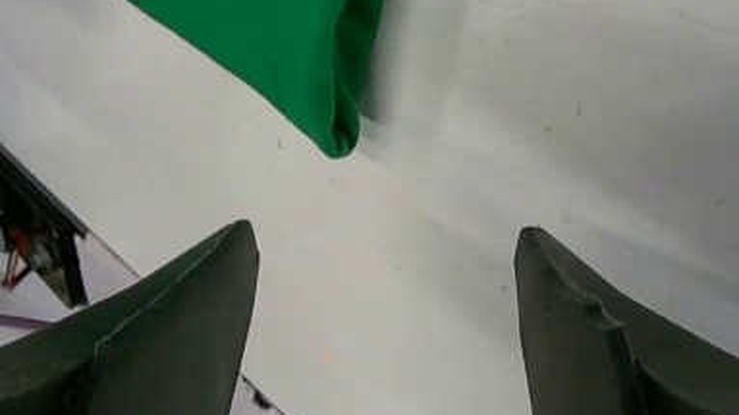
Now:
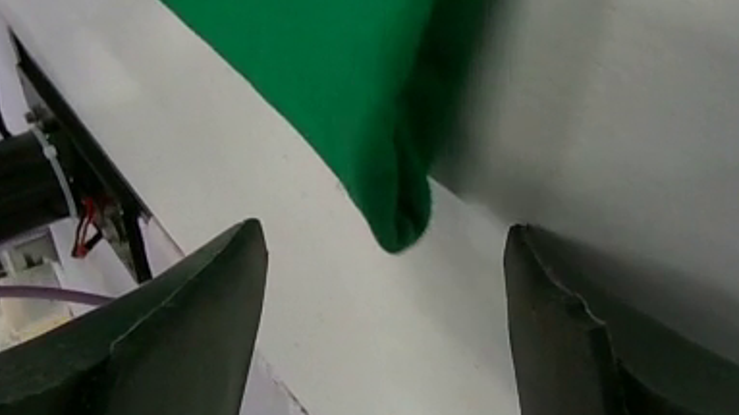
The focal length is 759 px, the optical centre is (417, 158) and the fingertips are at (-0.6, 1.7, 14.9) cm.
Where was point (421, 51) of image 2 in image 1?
out of view
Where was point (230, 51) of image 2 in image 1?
[191, 32]
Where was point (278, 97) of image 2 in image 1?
[236, 62]
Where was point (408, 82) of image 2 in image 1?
[340, 19]
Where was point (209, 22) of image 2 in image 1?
[172, 12]
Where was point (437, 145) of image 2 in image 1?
[360, 84]
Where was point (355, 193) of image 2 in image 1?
[304, 117]
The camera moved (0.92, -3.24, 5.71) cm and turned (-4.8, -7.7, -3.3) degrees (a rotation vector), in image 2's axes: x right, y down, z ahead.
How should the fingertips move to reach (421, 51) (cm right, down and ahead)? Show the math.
In image 1: out of view, so can't triangulate
Depth ≈ 14.0 cm
Right of the camera = (x - centre x) · depth / focal length = (421 - 417) · 14.0 / 759 = 0.1 cm
Down from the camera = (y - centre y) · depth / focal length = (51 - 158) · 14.0 / 759 = -2.0 cm
From the fingertips = (right, down, depth) - fingertips = (0.1, -2.0, 14.0) - (-0.6, 1.7, 14.9) = (0.7, -3.7, -0.9) cm
Between the fingers? no
